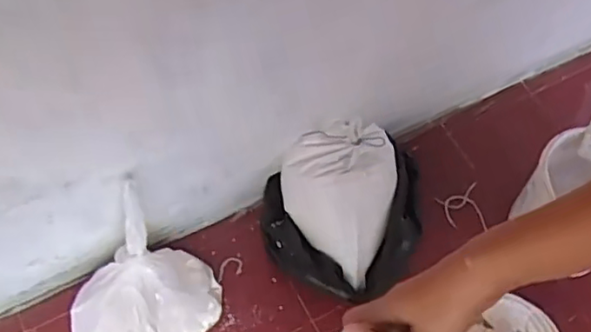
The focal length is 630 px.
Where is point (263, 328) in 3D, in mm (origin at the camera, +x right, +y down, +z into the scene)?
(-51, 264, 1016)

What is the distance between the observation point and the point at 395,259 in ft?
3.42

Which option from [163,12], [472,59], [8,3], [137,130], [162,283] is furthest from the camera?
[472,59]

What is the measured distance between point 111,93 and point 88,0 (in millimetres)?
158

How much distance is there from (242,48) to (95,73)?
0.571 ft

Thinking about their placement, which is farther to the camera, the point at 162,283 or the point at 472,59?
the point at 472,59

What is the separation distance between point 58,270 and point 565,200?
83.5 centimetres

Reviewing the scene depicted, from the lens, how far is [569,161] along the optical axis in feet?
3.33

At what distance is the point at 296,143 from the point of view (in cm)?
103.1

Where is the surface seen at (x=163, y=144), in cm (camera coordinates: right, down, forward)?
(-18.2, -2.8, 90.0)

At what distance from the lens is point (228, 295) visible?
1038 mm

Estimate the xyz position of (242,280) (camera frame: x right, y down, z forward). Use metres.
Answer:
(-0.087, 0.192, 1.054)

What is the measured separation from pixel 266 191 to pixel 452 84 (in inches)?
15.44

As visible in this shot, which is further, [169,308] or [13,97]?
[169,308]

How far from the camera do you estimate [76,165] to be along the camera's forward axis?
86.2cm

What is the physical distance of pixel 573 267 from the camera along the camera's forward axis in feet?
1.41

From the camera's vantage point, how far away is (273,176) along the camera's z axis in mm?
1108

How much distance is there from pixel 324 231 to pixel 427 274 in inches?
21.88

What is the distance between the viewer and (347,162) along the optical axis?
1018 mm

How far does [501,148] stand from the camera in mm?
1178

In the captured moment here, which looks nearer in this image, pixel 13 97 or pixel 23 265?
pixel 13 97

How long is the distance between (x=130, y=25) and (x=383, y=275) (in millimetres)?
576

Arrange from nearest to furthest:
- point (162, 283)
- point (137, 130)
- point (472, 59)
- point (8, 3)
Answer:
point (8, 3)
point (137, 130)
point (162, 283)
point (472, 59)
